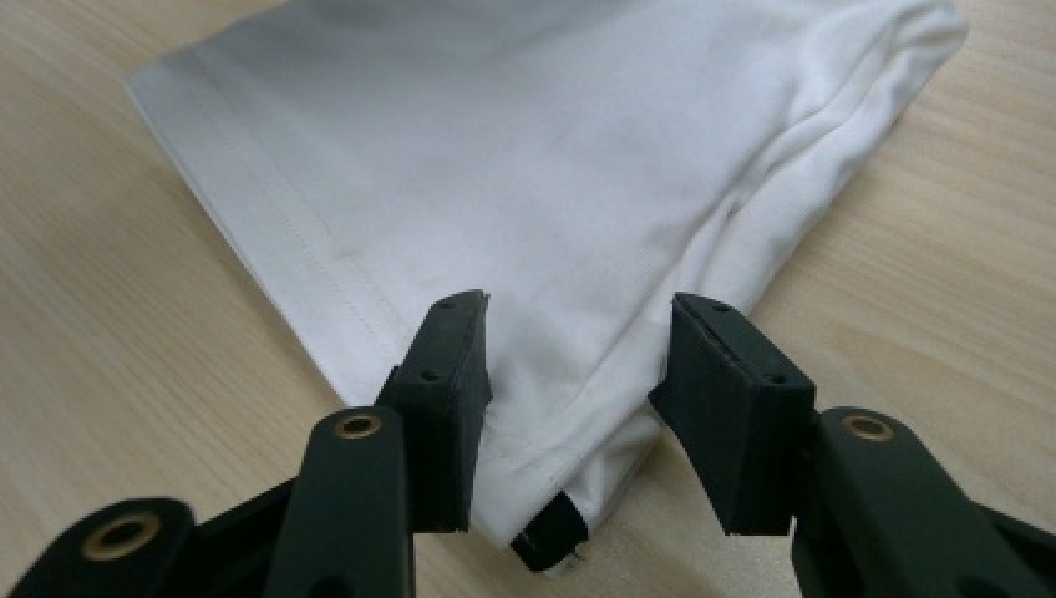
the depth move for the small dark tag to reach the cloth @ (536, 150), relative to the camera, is farther
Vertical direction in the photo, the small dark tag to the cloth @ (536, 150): up.
